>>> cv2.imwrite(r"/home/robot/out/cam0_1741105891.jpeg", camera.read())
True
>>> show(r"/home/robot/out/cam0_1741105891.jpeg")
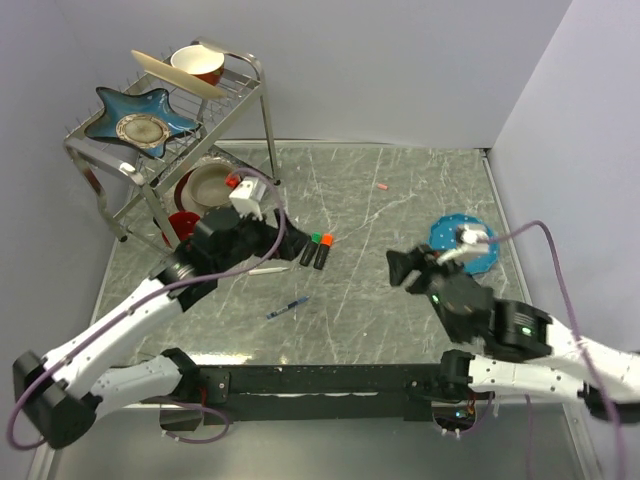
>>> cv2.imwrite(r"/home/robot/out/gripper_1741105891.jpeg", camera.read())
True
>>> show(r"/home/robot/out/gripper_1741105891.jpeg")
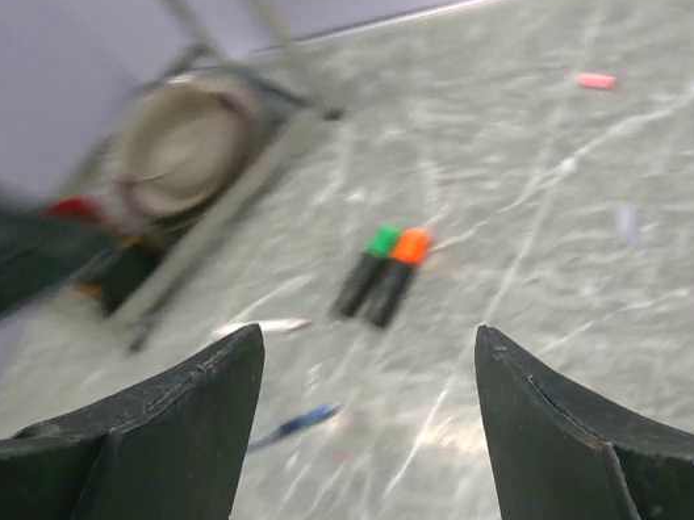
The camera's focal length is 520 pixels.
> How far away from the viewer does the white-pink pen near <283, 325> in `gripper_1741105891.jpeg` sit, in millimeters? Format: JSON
{"estimate_mm": 557}
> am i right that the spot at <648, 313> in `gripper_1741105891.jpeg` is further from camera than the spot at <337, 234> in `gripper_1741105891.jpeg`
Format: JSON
{"estimate": false}
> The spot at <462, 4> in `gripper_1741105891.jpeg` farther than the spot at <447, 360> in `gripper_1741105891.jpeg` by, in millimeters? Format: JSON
{"estimate_mm": 236}
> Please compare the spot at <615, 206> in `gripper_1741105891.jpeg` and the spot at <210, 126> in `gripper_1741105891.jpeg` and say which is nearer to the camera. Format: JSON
{"estimate": "spot at <615, 206> in `gripper_1741105891.jpeg`"}
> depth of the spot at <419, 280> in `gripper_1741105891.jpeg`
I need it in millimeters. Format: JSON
{"estimate_mm": 508}
